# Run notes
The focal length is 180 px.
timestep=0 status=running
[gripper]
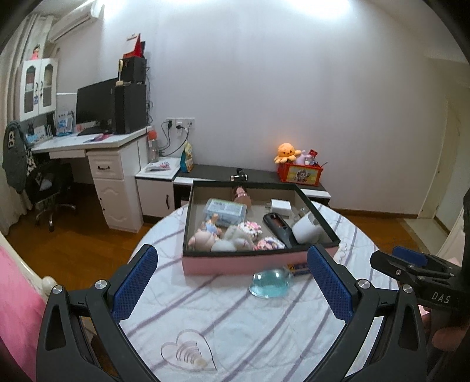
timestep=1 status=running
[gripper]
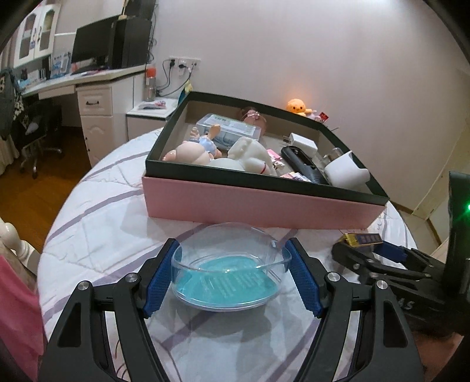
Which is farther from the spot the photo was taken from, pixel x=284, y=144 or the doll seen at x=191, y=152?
pixel x=284, y=144
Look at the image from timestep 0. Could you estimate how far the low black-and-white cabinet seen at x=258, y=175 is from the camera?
approximately 1422 mm
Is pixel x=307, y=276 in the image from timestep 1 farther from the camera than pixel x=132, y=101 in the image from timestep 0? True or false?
false
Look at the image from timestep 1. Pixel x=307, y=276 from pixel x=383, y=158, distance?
approximately 2102 mm
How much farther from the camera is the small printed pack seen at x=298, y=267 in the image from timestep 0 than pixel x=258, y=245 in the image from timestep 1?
162 mm
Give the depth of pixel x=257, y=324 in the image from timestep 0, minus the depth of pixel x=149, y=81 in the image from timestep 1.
-829 mm
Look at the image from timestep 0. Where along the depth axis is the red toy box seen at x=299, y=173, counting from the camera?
approximately 1327 mm
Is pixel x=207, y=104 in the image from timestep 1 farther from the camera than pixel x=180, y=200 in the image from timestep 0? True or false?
false
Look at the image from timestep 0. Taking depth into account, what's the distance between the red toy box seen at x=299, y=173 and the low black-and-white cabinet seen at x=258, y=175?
approximately 323 mm
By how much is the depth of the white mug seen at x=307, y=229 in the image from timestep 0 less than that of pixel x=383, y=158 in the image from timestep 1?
1062 mm
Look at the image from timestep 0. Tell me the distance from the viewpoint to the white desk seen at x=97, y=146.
approximately 912 mm
